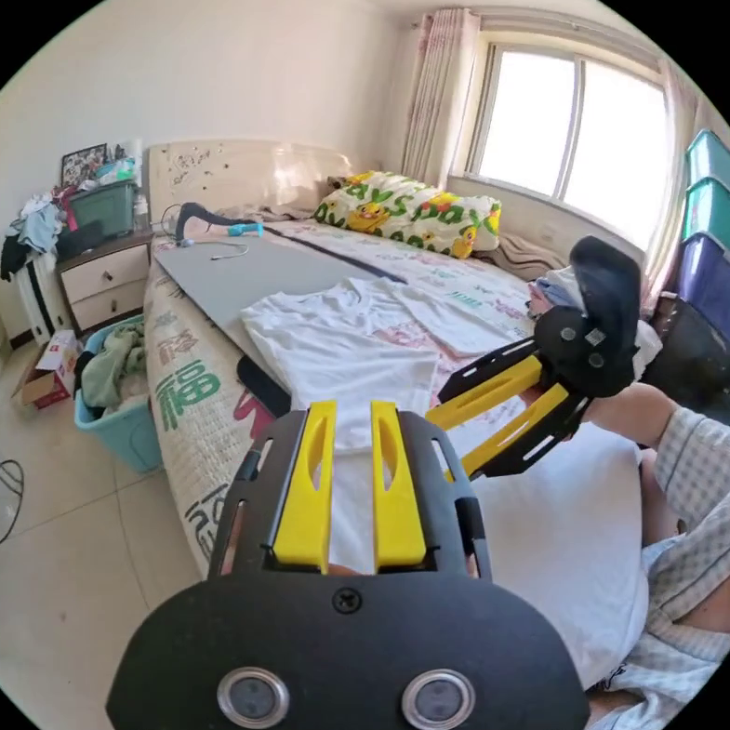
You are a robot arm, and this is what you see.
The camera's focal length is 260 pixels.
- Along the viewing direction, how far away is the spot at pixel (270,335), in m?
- 0.4 meters
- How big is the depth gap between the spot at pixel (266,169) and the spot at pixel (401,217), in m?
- 0.3 meters
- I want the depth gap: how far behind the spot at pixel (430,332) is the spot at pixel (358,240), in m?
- 0.9 meters
